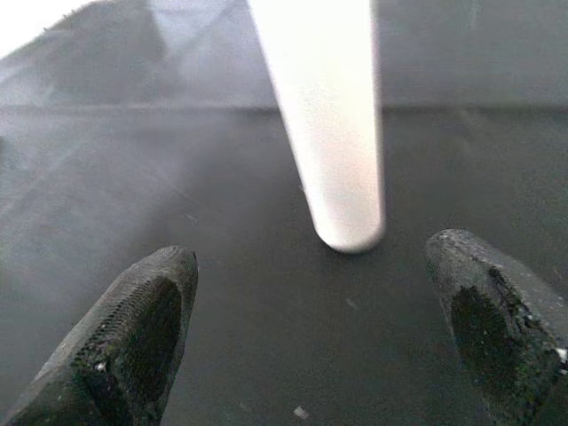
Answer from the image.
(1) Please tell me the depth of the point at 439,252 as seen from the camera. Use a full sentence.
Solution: The z-distance from the camera to the point at 439,252 is 9.1 cm.
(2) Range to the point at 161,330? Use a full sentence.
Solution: The camera is separated from the point at 161,330 by 7.3 cm.
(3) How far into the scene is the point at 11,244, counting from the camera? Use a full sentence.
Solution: The depth of the point at 11,244 is 24.2 cm.
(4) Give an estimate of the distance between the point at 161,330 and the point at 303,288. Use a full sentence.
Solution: The point at 303,288 lies at a distance from the point at 161,330 of about 10.7 cm.
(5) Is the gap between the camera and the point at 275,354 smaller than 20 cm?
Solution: Yes
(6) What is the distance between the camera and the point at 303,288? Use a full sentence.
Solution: Looking through the camera, the point at 303,288 is about 17.4 cm away.
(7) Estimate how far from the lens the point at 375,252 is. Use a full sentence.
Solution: Relative to the camera, the point at 375,252 sits at a depth of 17.8 cm.
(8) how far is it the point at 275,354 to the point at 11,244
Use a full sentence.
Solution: The straight-line distance between the point at 275,354 and the point at 11,244 is 20.5 cm.
